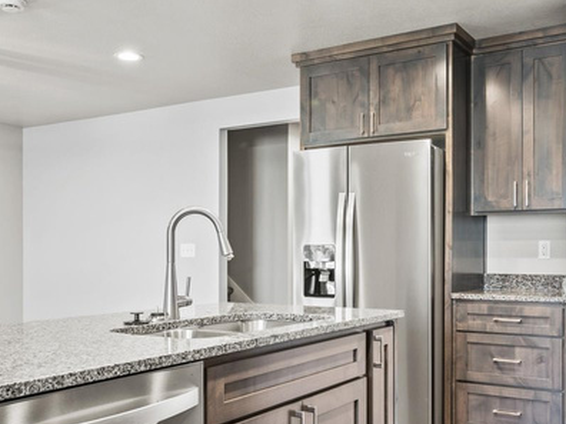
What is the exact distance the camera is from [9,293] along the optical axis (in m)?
7.06

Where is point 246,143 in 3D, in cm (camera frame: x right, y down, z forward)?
(-33, -63, 647)

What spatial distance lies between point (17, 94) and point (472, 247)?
13.0ft

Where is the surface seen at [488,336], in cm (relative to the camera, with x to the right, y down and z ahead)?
(119, 72, 374)

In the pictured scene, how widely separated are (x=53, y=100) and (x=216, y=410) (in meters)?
4.93

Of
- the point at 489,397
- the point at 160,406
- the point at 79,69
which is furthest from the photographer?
the point at 79,69

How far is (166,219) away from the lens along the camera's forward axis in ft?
20.1

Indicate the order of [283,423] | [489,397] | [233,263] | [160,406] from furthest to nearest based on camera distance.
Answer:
1. [233,263]
2. [489,397]
3. [283,423]
4. [160,406]

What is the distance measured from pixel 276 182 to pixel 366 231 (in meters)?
2.46

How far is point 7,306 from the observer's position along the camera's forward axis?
7.03 meters

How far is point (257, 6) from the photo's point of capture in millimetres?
3752

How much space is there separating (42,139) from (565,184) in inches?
209

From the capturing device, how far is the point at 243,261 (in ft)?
20.4

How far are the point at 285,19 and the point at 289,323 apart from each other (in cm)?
215

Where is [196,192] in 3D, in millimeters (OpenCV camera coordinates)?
(-738, -153, 5930)

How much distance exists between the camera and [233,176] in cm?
635

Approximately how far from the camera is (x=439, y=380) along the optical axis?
3810 millimetres

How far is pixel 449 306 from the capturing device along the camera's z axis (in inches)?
152

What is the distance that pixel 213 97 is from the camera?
590 centimetres

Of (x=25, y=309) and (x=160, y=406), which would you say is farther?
(x=25, y=309)

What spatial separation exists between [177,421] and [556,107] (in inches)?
123

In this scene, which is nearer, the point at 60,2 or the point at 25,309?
the point at 60,2

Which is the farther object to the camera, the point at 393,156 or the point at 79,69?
the point at 79,69
